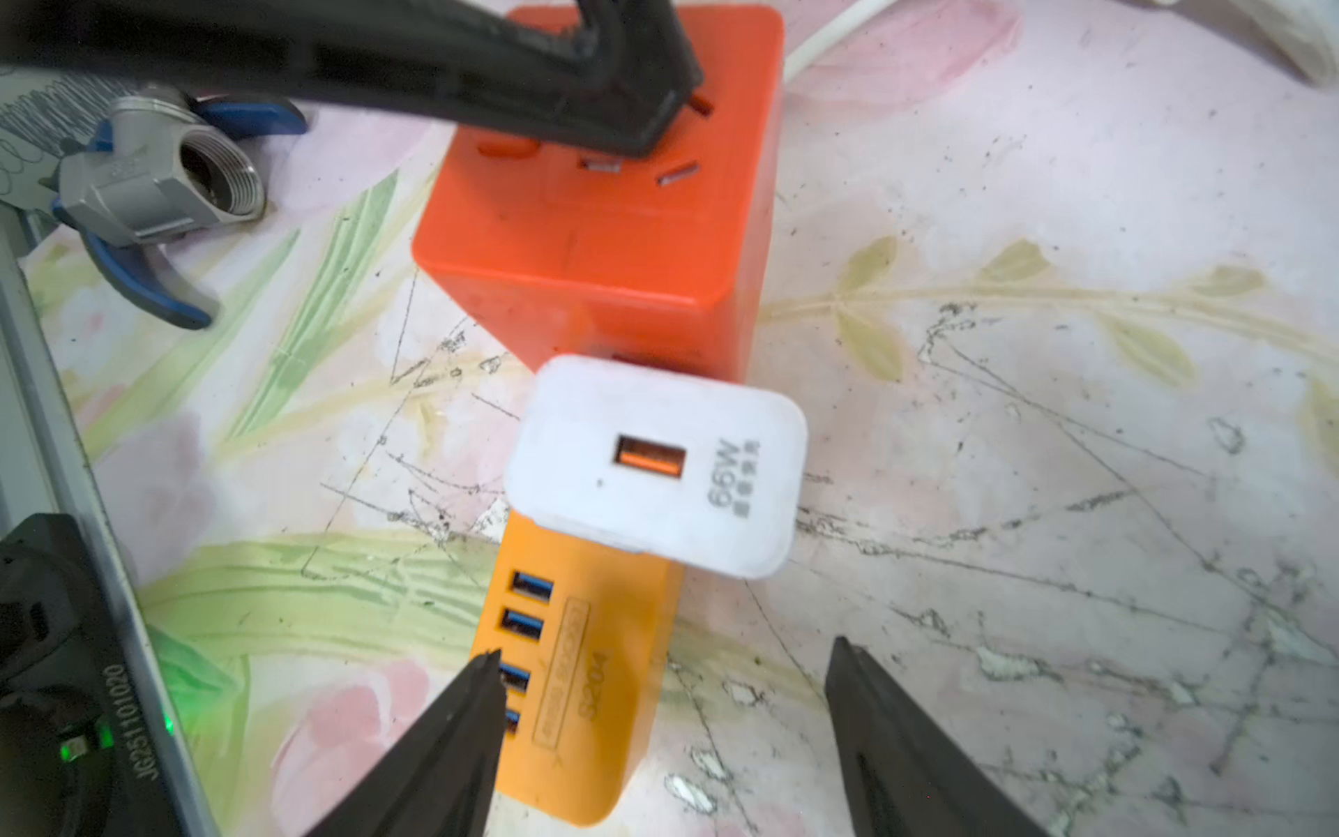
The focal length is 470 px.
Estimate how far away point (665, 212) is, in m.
0.08
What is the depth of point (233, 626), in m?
0.18
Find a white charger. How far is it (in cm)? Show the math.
Position in the image: (657, 460)
Endpoints: (520, 433), (799, 494)
Size in pixels = sqrt((799 - 520)**2 + (494 - 433)**2) = 286 px
Actual size ~ 5.1 cm
Distance from the camera = focal length * actual size / size in pixels = 470 * 5.1 / 286 = 8.4 cm
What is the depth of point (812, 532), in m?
0.15
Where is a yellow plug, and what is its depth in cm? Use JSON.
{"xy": [583, 602], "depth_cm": 11.0}
